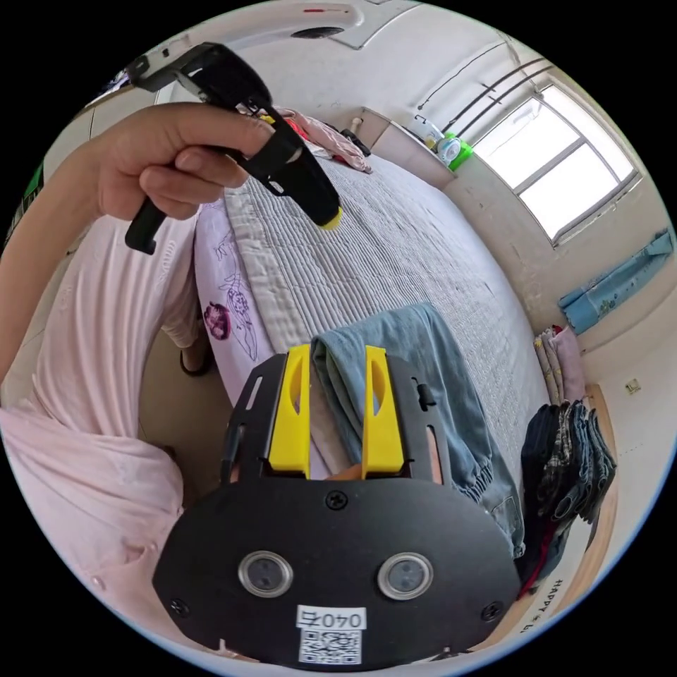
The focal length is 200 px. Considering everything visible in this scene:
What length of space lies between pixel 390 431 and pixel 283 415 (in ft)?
0.136

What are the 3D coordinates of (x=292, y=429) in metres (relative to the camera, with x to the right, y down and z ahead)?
(-0.018, 0.031, 0.069)

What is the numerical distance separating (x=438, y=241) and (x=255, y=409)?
701 millimetres

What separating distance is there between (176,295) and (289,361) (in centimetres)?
23.2

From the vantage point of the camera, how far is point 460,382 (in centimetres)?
23.7

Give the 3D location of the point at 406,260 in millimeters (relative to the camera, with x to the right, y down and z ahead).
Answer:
(133, -170, 365)

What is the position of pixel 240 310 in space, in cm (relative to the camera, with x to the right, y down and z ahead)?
(-10.3, -3.6, 18.8)

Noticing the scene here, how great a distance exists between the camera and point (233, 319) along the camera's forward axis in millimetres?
183

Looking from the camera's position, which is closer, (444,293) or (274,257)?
(274,257)

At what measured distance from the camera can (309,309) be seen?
0.706 feet

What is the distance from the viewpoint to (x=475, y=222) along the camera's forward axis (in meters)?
1.270

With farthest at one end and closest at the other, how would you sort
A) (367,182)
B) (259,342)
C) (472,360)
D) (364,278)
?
1. (367,182)
2. (472,360)
3. (364,278)
4. (259,342)

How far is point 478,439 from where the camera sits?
0.678ft

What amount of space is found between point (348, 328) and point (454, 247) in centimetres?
72.3

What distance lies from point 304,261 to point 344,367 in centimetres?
14.9

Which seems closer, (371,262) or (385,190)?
(371,262)

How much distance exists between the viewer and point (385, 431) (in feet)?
0.225

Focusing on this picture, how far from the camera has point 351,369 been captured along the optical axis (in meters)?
0.171

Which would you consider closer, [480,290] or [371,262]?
[371,262]

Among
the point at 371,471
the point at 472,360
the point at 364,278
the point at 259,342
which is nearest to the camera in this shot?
the point at 371,471

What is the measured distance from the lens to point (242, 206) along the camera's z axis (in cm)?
22.2

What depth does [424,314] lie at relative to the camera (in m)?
0.255

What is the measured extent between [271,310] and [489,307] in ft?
2.389
